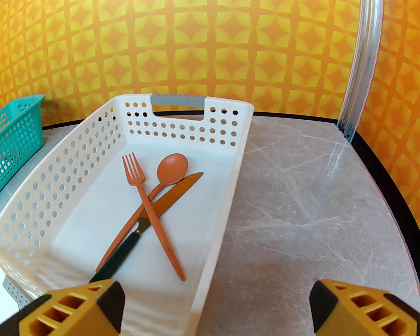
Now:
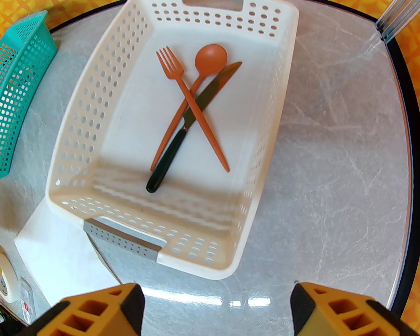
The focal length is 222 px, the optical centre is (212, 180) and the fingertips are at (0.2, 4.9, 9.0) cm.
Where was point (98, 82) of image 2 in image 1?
[58, 174]
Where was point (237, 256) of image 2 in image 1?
out of view
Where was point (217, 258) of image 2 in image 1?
out of view
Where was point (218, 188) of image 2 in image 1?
[171, 297]
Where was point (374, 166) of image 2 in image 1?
[364, 251]
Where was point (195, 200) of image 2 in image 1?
[142, 311]
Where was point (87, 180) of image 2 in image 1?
[31, 263]
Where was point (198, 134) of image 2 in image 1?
[152, 239]
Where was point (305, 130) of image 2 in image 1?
[275, 232]
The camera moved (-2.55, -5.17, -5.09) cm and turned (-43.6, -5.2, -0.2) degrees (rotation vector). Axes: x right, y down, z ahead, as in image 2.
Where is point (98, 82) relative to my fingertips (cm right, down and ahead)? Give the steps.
Same point in image 1: (58, 174)
Lens distortion: too large to triangulate
Estimated depth ~ 21.1 cm
Right of the camera ~ -13.4 cm
Down from the camera ~ -11.4 cm
From the fingertips = (right, down, depth) - fingertips = (-13.4, -11.4, 21.1) - (0.2, 4.9, 9.0) = (-13.6, -16.3, 12.1) cm
If I closed now, would that point be between the fingertips? no
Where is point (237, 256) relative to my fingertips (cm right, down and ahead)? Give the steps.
Same point in image 1: out of view, so can't triangulate
Estimated depth ~ 16.4 cm
Right of the camera ~ 1.9 cm
Down from the camera ~ 5.9 cm
From the fingertips = (right, down, depth) - fingertips = (1.9, 5.9, 16.4) - (0.2, 4.9, 9.0) = (1.7, 1.0, 7.4) cm
If I closed now, would that point be between the fingertips? no
